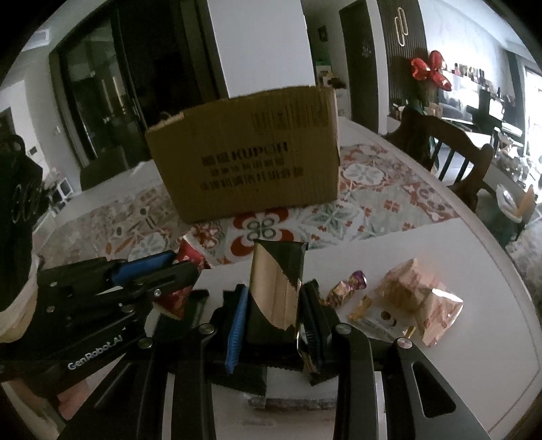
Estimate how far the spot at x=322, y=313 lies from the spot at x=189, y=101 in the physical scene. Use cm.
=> 173.1
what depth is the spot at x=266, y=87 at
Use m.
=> 1.146
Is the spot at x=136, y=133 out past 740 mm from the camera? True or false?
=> True
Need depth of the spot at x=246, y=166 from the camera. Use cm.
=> 23.6
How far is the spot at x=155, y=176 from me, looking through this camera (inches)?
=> 20.0
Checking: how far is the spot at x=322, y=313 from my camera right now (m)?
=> 0.085
